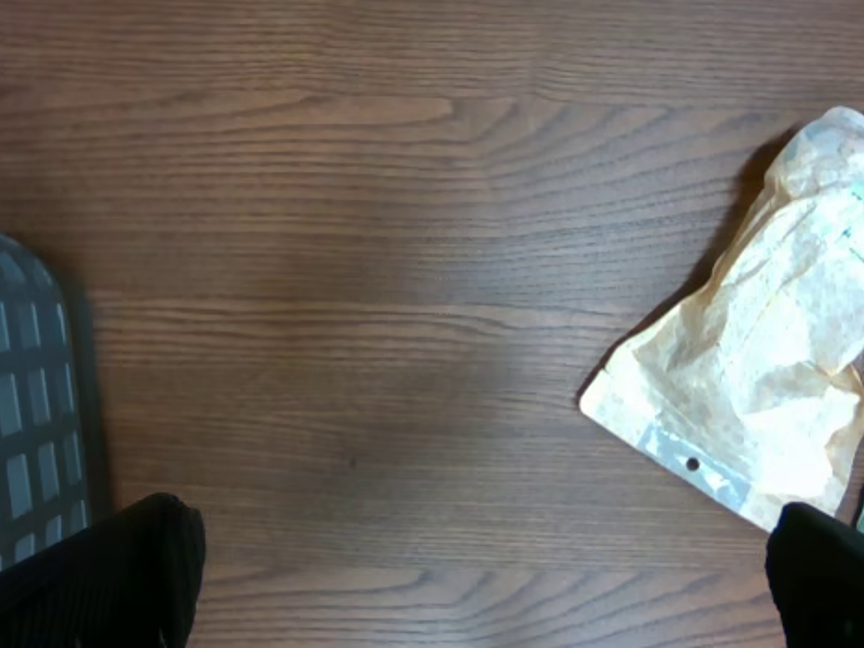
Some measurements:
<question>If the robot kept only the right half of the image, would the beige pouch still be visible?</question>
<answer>Yes</answer>
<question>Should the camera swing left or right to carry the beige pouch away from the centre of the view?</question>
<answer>Left</answer>
